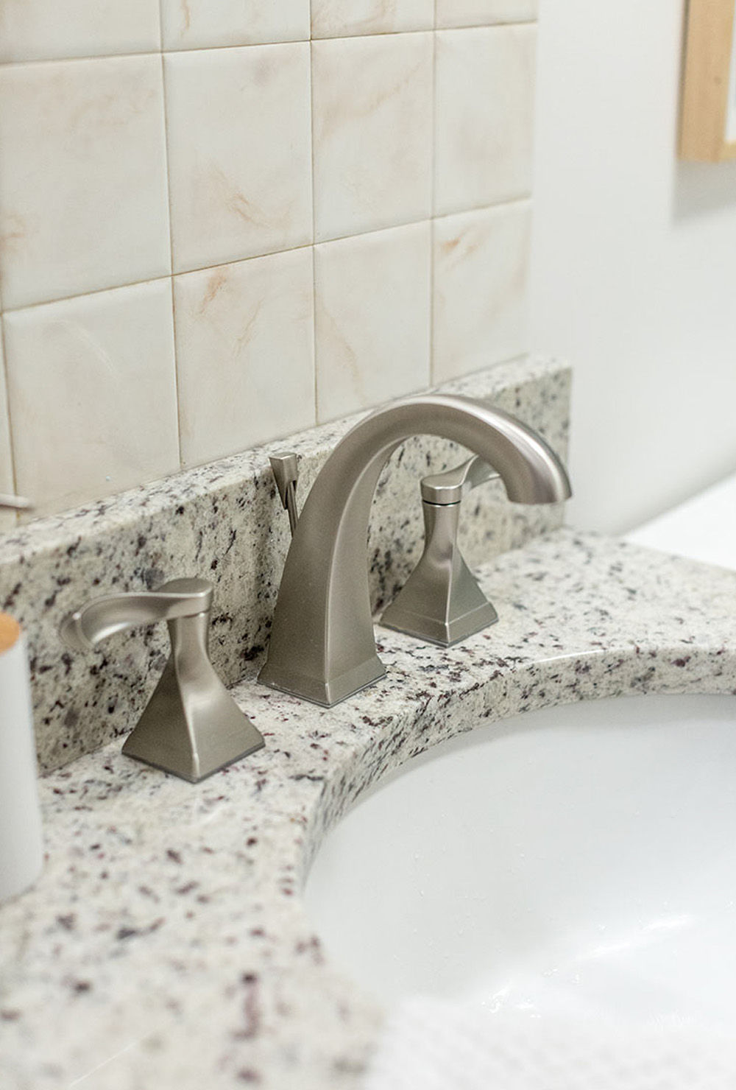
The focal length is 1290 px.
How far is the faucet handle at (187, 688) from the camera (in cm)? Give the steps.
Edge pixels: (131, 593), (195, 783)
True span ≈ 12.4 cm
Span in pixels = sqrt((195 - 131)^2 + (783 - 593)^2) = 200 px
Depth = focal length * true span / span in pixels = 1290 * 12.4 / 200 = 80.0 cm
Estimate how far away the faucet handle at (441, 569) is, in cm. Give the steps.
Edge pixels: (484, 461), (430, 643)
True span ≈ 14.5 cm
Span in pixels = sqrt((484 - 430)^2 + (643 - 461)^2) = 190 px
Depth = focal length * true span / span in pixels = 1290 * 14.5 / 190 = 98.4 cm
